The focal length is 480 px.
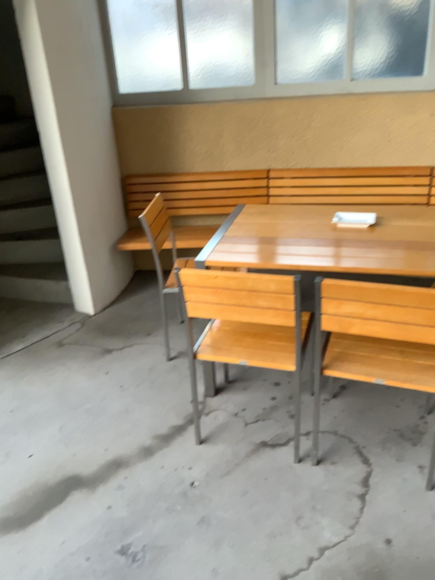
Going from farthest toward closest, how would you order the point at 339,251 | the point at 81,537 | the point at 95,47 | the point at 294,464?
the point at 95,47 > the point at 339,251 > the point at 294,464 > the point at 81,537

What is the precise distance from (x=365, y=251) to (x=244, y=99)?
1.78m

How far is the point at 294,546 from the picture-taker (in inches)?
64.8

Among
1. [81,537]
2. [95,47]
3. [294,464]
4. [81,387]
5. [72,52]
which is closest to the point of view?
[81,537]

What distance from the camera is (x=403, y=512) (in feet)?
5.74

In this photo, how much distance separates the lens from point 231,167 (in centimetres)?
352

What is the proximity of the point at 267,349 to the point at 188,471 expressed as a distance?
60cm

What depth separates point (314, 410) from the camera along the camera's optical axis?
7.50 feet

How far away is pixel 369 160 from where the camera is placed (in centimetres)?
333

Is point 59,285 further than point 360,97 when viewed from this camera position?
Yes

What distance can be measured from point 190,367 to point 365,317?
32.4 inches

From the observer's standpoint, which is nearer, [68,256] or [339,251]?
[339,251]

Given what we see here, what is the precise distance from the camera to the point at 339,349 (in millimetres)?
1927

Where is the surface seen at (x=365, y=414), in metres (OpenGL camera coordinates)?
(0.69, -0.61, -2.24)

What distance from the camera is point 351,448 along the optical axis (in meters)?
2.05

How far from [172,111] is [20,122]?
1.70m

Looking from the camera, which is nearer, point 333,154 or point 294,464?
point 294,464

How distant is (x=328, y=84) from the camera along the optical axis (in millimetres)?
3346

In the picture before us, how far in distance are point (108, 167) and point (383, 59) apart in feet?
6.68

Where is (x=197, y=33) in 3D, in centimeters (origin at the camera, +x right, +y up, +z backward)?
(-13, 174, -336)

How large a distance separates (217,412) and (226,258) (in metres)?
0.75

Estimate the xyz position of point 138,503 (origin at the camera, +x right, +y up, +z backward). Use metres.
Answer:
(-0.30, -0.84, -1.85)

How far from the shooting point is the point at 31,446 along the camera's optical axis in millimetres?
2166
